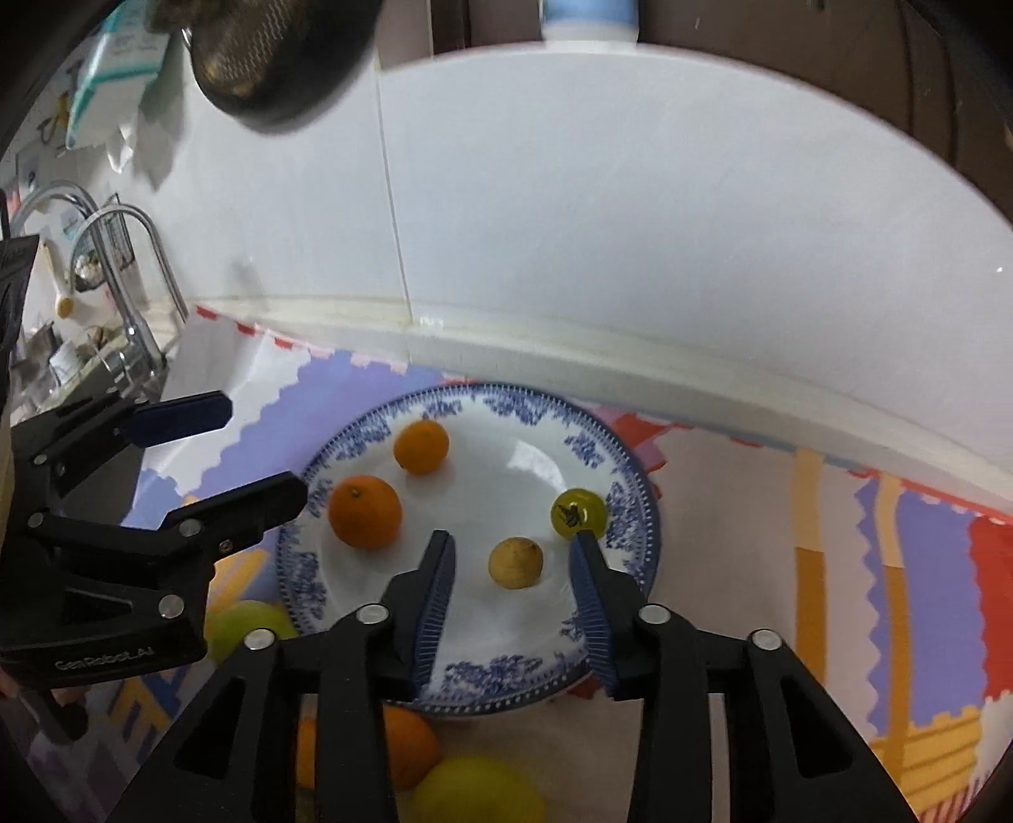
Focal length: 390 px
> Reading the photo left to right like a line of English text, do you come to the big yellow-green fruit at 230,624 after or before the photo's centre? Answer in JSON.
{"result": "before"}
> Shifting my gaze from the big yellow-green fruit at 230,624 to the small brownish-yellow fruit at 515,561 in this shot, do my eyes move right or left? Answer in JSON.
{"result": "right"}
